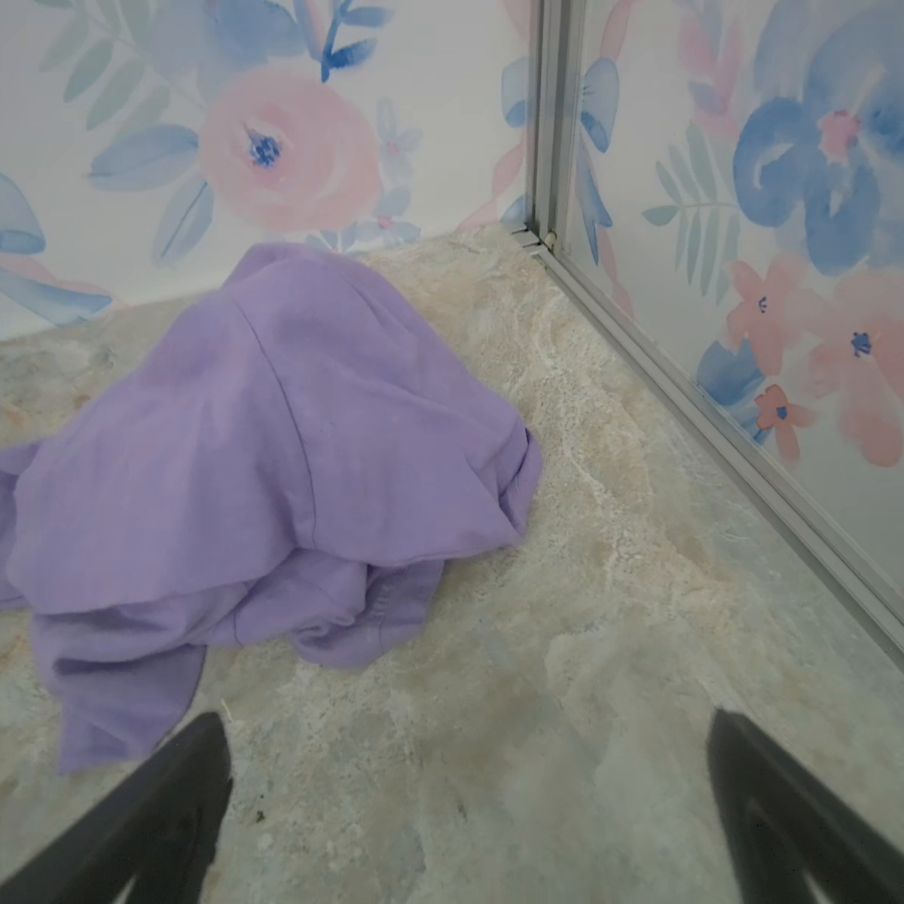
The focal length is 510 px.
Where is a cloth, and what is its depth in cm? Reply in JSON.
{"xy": [269, 438], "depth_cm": 20.7}
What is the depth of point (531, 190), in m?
0.515
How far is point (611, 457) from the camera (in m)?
0.302
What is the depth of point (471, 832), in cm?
19.1
